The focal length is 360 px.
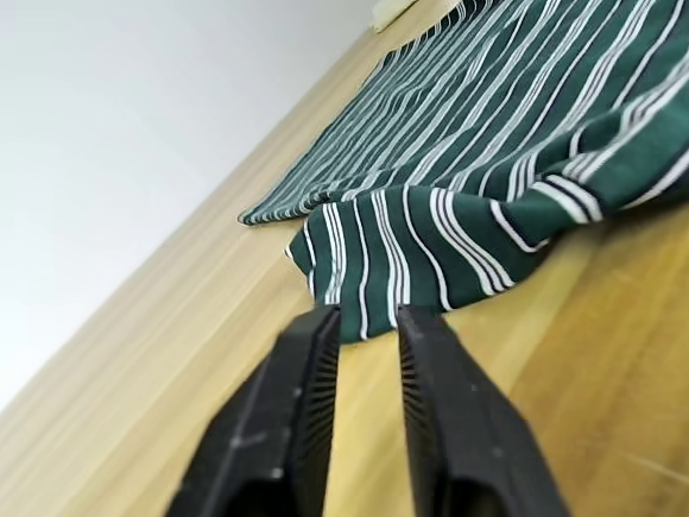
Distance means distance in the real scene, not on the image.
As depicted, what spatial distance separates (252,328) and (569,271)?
19.1cm

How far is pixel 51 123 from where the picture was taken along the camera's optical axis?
52.5cm

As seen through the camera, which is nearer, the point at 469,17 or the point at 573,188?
the point at 573,188

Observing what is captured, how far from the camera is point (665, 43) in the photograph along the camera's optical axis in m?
0.15

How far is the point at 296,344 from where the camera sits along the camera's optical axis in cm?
7.3

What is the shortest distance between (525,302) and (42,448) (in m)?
0.42

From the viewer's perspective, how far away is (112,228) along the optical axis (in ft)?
1.92

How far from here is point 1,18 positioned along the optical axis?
1.560ft

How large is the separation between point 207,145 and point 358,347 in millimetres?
593

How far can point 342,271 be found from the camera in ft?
0.61

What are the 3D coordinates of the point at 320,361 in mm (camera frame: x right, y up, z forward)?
(-5, -21, 71)

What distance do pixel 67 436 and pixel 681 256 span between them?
1.391 ft

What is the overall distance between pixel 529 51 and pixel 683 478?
255 millimetres

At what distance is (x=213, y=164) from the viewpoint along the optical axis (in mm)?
653

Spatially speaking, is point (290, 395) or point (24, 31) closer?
point (290, 395)

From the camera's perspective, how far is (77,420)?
0.32 meters

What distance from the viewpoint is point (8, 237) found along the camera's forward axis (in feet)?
1.70

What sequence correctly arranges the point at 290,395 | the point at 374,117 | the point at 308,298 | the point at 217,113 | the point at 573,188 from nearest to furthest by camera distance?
the point at 290,395 → the point at 573,188 → the point at 308,298 → the point at 374,117 → the point at 217,113

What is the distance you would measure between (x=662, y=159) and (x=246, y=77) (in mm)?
693

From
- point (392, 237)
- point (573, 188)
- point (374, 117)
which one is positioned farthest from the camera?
point (374, 117)

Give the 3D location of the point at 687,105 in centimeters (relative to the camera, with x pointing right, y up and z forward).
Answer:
(11.2, 5.0, 11.3)

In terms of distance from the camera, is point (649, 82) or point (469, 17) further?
point (469, 17)

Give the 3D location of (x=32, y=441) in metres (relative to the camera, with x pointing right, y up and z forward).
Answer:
(-0.307, -0.180, 0.360)
